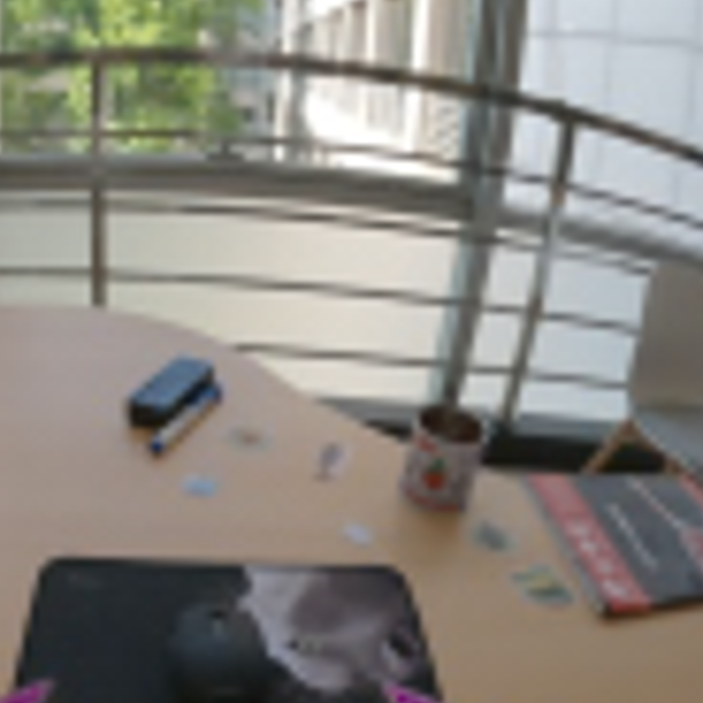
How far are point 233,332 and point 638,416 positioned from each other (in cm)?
117.4

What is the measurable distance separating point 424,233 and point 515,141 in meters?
0.397

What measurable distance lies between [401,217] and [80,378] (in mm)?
1347

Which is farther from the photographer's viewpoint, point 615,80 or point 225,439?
point 615,80

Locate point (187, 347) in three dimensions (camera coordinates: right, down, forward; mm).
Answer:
(-219, -8, 884)

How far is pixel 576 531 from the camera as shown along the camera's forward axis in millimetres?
637

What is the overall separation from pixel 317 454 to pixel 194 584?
232 mm

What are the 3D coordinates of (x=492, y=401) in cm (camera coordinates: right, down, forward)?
(47.6, 15.2, 219.8)

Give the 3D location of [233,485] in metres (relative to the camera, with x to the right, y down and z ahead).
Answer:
(-0.112, 0.127, 0.627)

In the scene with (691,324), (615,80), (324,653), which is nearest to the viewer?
(324,653)

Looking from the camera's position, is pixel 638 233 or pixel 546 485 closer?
pixel 546 485

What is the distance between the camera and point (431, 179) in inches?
76.11

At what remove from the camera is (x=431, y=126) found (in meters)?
1.868

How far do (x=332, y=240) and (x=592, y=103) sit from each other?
92.2cm

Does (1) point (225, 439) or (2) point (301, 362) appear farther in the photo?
(2) point (301, 362)

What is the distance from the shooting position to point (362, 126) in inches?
72.09

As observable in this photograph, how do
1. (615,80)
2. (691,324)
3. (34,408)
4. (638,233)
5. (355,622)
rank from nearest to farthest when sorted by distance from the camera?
(355,622), (34,408), (691,324), (615,80), (638,233)

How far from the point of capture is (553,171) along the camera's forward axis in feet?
6.060

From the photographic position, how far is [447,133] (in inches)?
74.35

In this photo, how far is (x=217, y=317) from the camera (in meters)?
1.960

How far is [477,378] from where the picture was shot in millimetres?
2152

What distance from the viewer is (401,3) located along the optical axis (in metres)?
1.689

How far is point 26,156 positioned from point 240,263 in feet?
2.329
